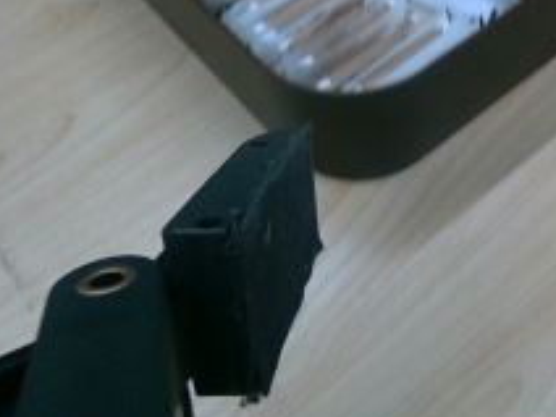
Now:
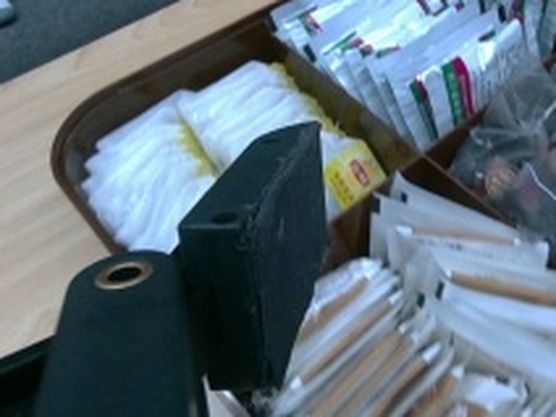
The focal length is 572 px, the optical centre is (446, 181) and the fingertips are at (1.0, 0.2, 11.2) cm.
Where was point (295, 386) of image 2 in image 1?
[253, 8]
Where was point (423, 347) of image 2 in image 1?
out of view
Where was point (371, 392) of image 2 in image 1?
[316, 9]
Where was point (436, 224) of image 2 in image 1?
out of view
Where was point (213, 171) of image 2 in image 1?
out of view
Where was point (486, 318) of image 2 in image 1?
out of view
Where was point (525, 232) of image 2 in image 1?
out of view
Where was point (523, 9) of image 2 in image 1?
out of view
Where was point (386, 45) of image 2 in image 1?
out of view
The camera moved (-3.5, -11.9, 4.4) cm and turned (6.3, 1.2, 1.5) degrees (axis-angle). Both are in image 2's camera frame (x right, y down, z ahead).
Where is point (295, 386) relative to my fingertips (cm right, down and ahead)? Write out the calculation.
Match in image 1: (253, 8)
Lens distortion: small
With the camera's turn undone = (253, 8) rotated by (-6.3, -1.2, -1.5) degrees = (241, 79)
Disparity in y = 79 - 386 = -307 px
Pixels from centre = 79 - 181 = -102 px
Depth = (focal length * move down - pixels from centre * move ahead) / disparity = (572 * (-11.9) - (-102) * 4.4) / (-307) = (-6806.8 - (-448.8)) / (-307) = -6358 / (-307) = 20.7 cm
Right of the camera = (x - centre x) * depth / focal length = (295 - 446) * 20.7 / 572 = -5.5 cm
Down from the camera = (y - centre y) * depth / focal length = (386 - 181) * 20.7 / 572 = 7.4 cm
From the fingertips = (right, down, depth) - fingertips = (-5.5, 7.4, 20.7) - (1.0, 0.2, 11.2) = (-6.5, 7.2, 9.5) cm
Would closing now pinch that exact spot? no
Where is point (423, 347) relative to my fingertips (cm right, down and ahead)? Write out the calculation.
Match in image 1: out of view, so can't triangulate
Depth: about 21.3 cm
Right of the camera = (x - centre x) * depth / focal length = (423 - 446) * 21.3 / 572 = -0.9 cm
Down from the camera = (y - centre y) * depth / focal length = (347 - 181) * 21.3 / 572 = 6.2 cm
From the fingertips = (right, down, depth) - fingertips = (-0.9, 6.2, 21.3) - (1.0, 0.2, 11.2) = (-1.9, 6.0, 10.1) cm
Would closing now pinch that exact spot? no
